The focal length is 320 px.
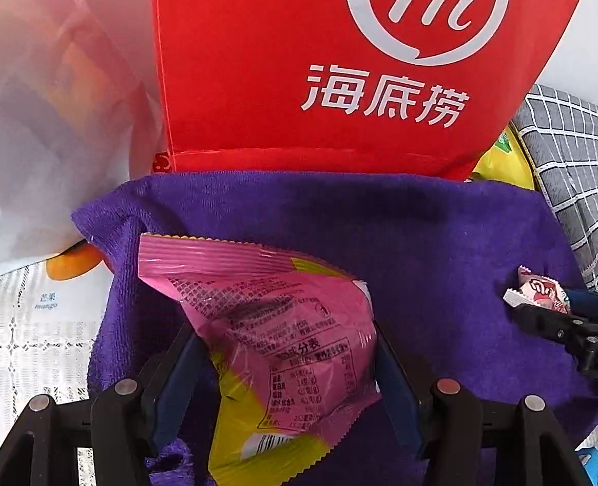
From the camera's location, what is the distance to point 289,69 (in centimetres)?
12.2

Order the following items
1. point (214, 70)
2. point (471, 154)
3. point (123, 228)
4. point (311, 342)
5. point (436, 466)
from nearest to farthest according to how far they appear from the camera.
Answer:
point (436, 466), point (311, 342), point (214, 70), point (123, 228), point (471, 154)

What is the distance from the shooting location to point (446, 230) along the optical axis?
214mm

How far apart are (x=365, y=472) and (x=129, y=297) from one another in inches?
5.54

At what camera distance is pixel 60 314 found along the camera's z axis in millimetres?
135

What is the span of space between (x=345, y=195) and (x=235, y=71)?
0.315 feet

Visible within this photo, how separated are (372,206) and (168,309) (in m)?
0.131

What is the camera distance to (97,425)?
52 millimetres

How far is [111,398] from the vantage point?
6.2cm

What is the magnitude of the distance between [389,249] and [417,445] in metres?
0.145

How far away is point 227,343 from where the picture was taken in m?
0.092

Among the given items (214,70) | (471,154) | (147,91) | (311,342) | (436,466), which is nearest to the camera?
(436,466)

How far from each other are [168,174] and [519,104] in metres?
0.226

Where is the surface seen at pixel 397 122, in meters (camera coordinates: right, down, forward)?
(0.054, -0.066, 0.159)

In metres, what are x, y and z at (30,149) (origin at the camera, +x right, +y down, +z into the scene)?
(-0.110, -0.039, 0.090)

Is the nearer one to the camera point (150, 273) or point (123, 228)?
point (150, 273)

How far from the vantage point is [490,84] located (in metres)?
0.141

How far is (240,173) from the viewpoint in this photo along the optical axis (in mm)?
164

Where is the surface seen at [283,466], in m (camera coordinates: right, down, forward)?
(-0.004, 0.071, 0.082)

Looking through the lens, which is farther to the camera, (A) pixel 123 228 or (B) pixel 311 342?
(A) pixel 123 228

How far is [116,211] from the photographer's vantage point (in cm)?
13.4

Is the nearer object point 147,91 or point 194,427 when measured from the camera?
point 194,427

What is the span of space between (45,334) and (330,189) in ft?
0.605
